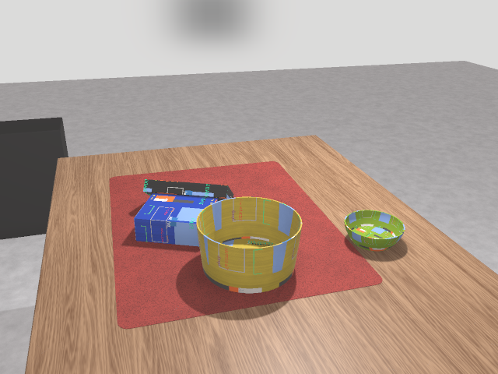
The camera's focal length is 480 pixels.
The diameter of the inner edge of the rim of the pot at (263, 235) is 16.5 cm.
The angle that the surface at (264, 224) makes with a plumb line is 6 degrees.
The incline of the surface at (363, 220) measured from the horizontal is 64 degrees.
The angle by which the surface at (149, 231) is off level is 90 degrees.
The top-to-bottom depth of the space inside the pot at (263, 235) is 8.0 cm.
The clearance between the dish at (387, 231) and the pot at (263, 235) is 10.7 cm.
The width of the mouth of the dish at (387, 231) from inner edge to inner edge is 10.2 cm.
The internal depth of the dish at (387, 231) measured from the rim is 2.7 cm.
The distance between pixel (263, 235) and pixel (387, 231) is 23.5 cm.
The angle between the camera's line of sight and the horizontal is 25 degrees.
